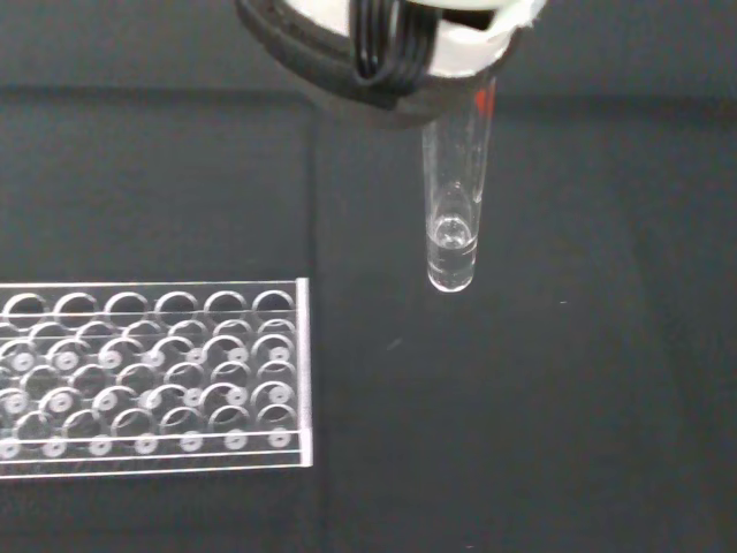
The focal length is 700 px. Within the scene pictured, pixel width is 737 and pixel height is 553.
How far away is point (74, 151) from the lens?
0.479 m

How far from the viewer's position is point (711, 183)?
0.512m

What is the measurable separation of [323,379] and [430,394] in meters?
0.064

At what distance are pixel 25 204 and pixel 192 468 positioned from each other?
0.208 m

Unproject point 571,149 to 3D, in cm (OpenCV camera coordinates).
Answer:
(14.6, -9.4, 51.8)

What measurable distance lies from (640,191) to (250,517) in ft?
1.125

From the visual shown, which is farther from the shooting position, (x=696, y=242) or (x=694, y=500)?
(x=696, y=242)

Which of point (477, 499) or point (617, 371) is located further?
point (617, 371)

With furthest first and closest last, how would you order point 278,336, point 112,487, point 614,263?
point 614,263 > point 278,336 > point 112,487

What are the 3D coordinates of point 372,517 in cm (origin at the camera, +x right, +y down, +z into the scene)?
(0.0, 13.1, 38.4)

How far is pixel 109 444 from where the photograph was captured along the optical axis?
39.0 centimetres

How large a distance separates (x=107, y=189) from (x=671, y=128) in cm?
40.9

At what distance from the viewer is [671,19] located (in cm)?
59.2

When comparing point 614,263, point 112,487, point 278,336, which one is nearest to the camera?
point 112,487

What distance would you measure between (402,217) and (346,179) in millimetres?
49

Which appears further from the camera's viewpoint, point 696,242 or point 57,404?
point 696,242

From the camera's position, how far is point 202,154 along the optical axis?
19.19 inches

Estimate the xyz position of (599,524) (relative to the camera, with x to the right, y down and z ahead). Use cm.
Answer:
(12.6, 13.7, 39.2)

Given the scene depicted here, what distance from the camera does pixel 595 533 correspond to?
0.390m

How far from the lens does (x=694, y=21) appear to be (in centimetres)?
59.3

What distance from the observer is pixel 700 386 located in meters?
0.437

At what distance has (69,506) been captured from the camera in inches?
14.74

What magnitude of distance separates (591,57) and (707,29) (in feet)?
0.368
